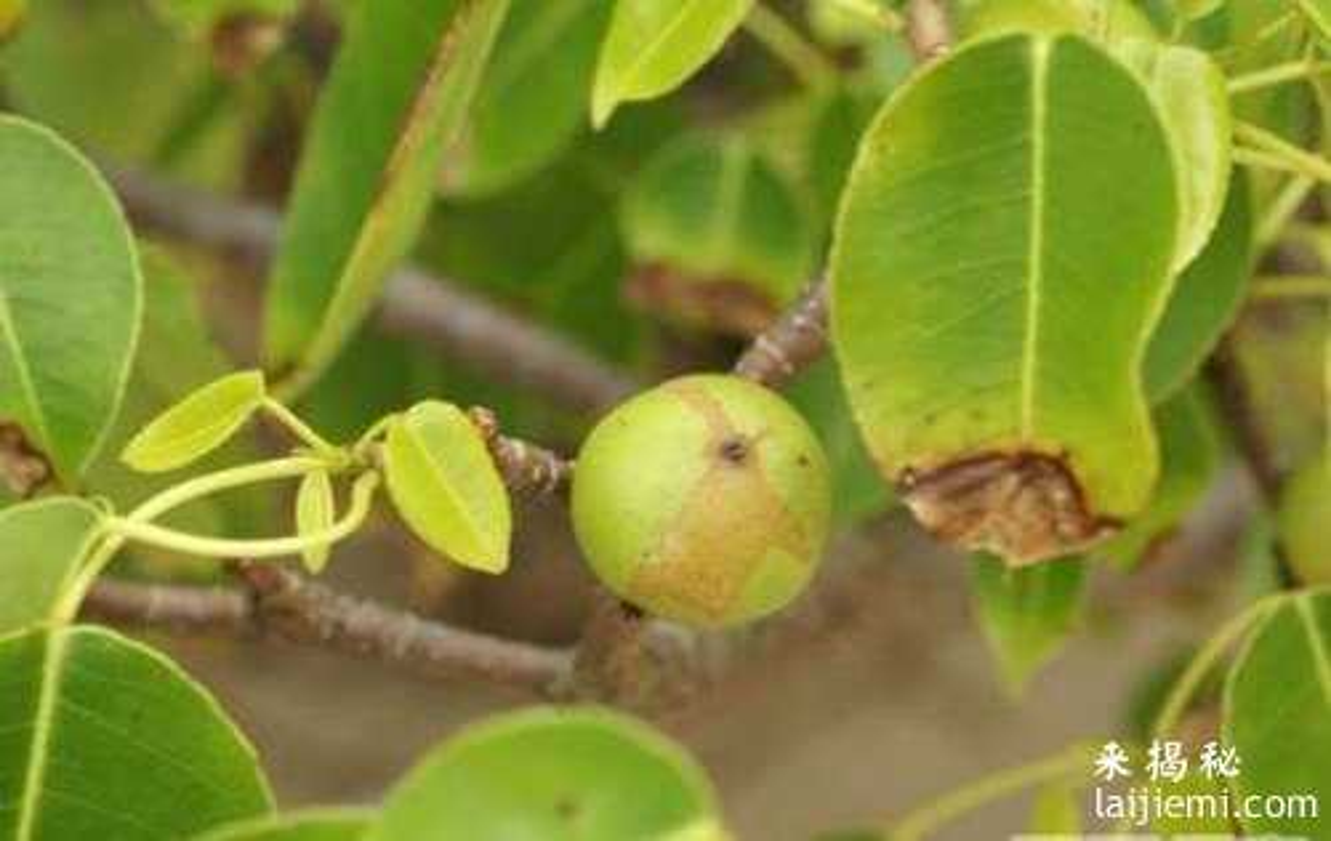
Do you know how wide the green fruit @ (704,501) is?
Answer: 31 millimetres
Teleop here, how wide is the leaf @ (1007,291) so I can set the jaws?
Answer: Maybe 40 millimetres.
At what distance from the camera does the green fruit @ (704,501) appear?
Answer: 477 millimetres from the camera.
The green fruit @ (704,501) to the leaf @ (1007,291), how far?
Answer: The distance is about 45 millimetres.
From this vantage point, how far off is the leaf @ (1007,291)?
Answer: Estimated at 470 millimetres.
